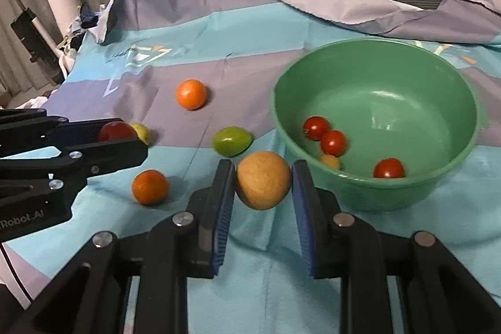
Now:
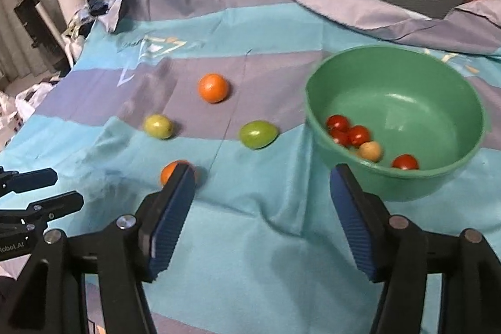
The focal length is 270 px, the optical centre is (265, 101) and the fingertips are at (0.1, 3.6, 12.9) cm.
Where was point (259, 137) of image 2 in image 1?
[231, 144]
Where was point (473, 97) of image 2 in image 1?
[465, 90]
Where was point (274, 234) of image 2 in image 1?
[234, 248]
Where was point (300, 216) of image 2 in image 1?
[267, 228]
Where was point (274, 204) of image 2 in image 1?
[239, 216]
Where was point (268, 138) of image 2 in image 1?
[241, 144]
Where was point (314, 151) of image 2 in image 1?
[287, 158]
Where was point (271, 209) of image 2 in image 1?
[235, 221]
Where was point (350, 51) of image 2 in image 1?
[325, 47]
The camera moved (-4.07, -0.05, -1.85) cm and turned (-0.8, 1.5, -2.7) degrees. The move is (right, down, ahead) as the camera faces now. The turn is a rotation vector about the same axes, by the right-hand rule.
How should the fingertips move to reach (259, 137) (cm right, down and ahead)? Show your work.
In image 1: (231, 144)
Lens distortion: small
Without the rotation = (231, 144) rotated by (0.8, -1.5, 2.7) degrees = (222, 138)
Parallax in x = 222 - 259 = -37 px
Pixels from centre = 222 - 265 = -43 px
Depth = (focal length × move right - pixels from centre × move ahead) / parallax = (270 × (-4.07) - (-43) × (-1.85)) / (-37) = (-1098.9 - 79.55) / (-37) = -1178.45 / (-37) = 31.9 cm
Right of the camera ≈ -0.8 cm
Down from the camera ≈ 4.4 cm
Offset = (right, down, depth) - fingertips = (-0.8, 4.4, 31.9) - (0.1, 3.6, 12.9) = (-0.9, 0.8, 19.0) cm
If I closed now, would that point be between the fingertips? no
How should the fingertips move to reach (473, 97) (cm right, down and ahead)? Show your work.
In image 1: (465, 90)
Lens distortion: too large to triangulate
Depth by eye ≈ 24.1 cm
Right of the camera ≈ 23.6 cm
Down from the camera ≈ -0.4 cm
Offset = (right, down, depth) - fingertips = (23.6, -0.4, 24.1) - (0.1, 3.6, 12.9) = (23.5, -4.0, 11.2) cm
If I closed now, would that point be between the fingertips? no
